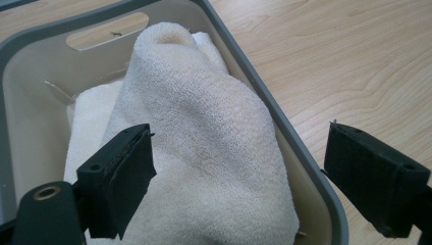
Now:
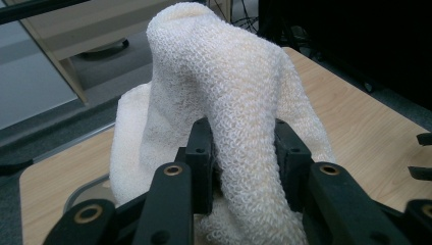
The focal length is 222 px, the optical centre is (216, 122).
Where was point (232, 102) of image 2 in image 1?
moved
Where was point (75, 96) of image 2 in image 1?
out of view
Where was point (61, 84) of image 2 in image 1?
out of view
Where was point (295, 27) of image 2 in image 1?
out of view
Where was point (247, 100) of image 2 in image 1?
moved
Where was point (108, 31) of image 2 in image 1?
out of view
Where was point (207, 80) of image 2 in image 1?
moved
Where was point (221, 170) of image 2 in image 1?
moved
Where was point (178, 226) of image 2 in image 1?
on the gripper
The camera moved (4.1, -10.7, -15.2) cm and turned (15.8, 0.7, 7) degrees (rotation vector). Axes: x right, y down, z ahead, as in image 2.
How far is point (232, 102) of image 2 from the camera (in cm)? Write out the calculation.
In image 1: it moved, so can't triangulate
Depth by eye ~ 8.6 cm
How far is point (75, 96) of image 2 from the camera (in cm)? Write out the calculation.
In image 1: out of view, so can't triangulate
Depth by eye ~ 142.0 cm
